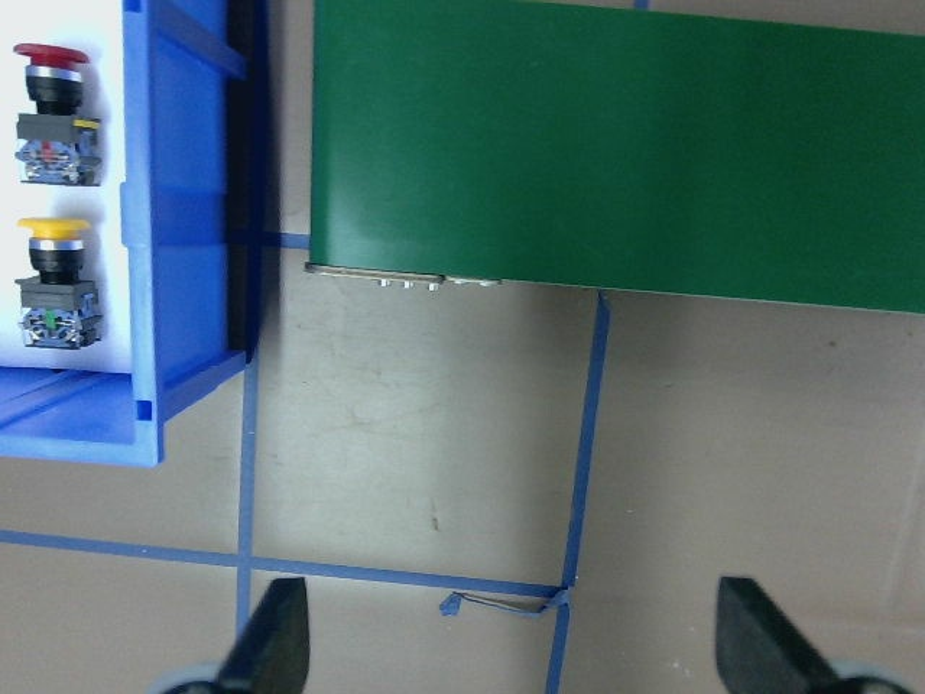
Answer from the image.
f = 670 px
**If the robot shifts sideways to the camera's right, does it go toward or away from the red cap at 49,57?**
Away from

**If the right side of the image is trimmed away right up to the gripper, is the yellow-capped button at 46,227 removed?**
No

**If a spotlight crossed the photo starting at the left edge, would it light the red cap at 49,57 after or before lighting the centre?**
Before

